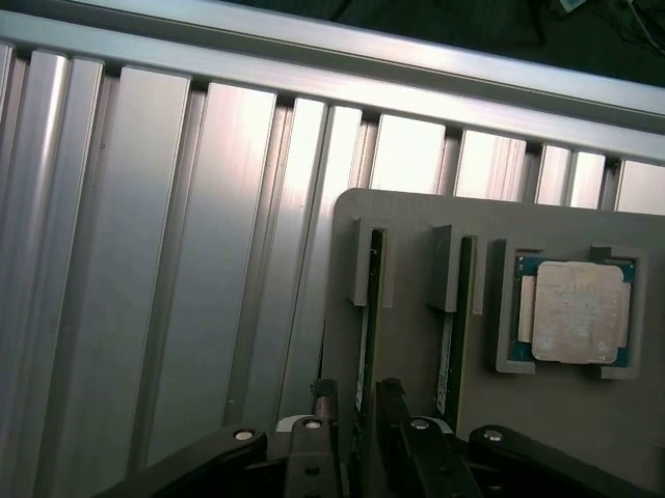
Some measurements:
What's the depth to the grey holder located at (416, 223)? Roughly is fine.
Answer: around 183 mm
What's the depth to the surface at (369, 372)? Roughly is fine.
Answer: around 158 mm
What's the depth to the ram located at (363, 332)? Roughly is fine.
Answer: around 173 mm
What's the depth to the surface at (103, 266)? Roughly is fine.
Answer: around 183 mm
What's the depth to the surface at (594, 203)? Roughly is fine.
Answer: around 194 mm
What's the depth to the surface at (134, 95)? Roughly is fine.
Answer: around 183 mm
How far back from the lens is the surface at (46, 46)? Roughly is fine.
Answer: around 181 mm
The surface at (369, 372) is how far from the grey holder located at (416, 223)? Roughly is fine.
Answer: around 69 mm
